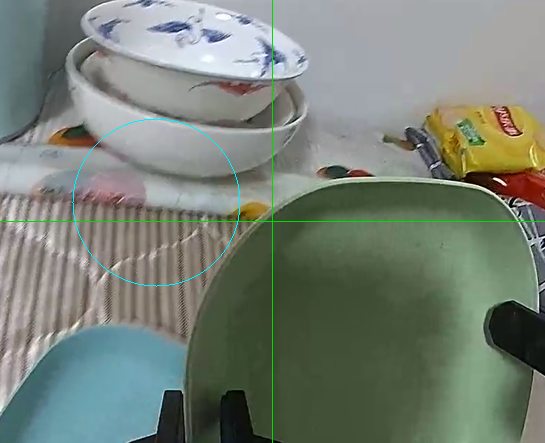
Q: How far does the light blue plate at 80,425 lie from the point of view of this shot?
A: about 7.2 inches
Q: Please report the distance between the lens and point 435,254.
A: about 6.1 inches
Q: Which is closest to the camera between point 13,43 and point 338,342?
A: point 338,342
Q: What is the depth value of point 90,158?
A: about 12.2 inches
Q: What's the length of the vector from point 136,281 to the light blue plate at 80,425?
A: about 4.2 inches
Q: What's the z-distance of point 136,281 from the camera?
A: about 10.7 inches
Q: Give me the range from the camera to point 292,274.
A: about 5.4 inches
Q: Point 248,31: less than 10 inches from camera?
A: no
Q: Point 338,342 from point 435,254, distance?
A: about 1.9 inches
